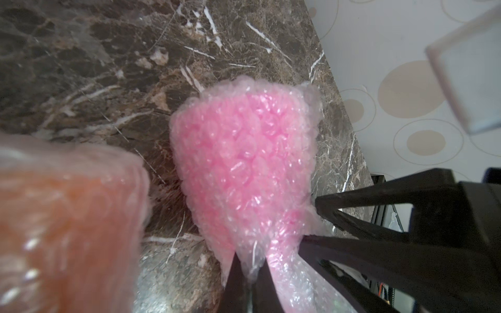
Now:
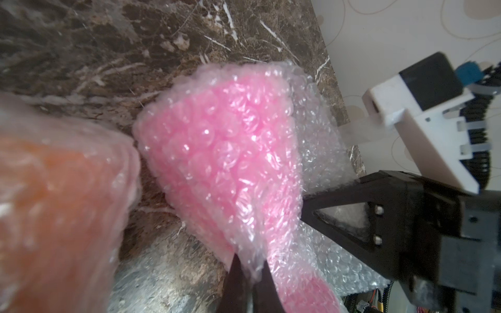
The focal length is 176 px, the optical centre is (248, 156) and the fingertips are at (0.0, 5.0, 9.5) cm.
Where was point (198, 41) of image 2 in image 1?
[178, 53]
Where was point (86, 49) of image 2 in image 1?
[51, 78]
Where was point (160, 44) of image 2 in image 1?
[135, 62]
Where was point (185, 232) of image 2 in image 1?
[174, 259]
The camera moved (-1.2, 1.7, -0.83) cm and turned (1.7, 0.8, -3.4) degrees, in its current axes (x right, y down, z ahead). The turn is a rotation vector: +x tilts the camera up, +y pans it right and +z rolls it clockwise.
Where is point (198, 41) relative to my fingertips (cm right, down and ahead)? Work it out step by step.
In image 1: (178, 53)
Lens distortion: small
With the camera's turn undone = (178, 53) rotated by (-1.7, -0.8, 3.4) degrees = (182, 55)
Parallax in x = 182 − 198 = -16 px
Pixels from centre = 182 − 248 = -66 px
Depth = (focal length × move right − pixels from centre × move ahead) / parallax = (176 × (-1.2) − (-66) × (-0.83)) / (-16) = (-211.2 − 54.78) / (-16) = -265.98 / (-16) = 16.6 cm
Right of the camera ≈ -4.7 cm
Down from the camera ≈ -10.1 cm
From the fingertips = (right, down, depth) − fingertips = (-4.7, -10.1, 16.6) − (0.0, 5.0, 9.5) = (-4.7, -15.1, 7.1) cm
Between the fingers? no
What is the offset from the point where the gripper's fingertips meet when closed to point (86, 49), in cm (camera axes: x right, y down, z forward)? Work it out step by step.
In image 1: (51, 78)
Lens distortion: small
With the camera's turn undone = (51, 78) rotated by (-1.7, -0.8, 3.4) degrees = (53, 71)
Parallax in x = 53 − 86 = -33 px
Pixels from centre = 53 − 248 = -195 px
Depth = (focal length × move right − pixels from centre × move ahead) / parallax = (176 × (-1.2) − (-195) × (-0.83)) / (-33) = (-211.2 − 161.85) / (-33) = -373.05 / (-33) = 11.3 cm
Right of the camera ≈ -10.5 cm
Down from the camera ≈ -6.5 cm
From the fingertips = (right, down, depth) − fingertips = (-10.5, -6.5, 11.3) − (0.0, 5.0, 9.5) = (-10.5, -11.5, 1.8) cm
Between the fingers? no
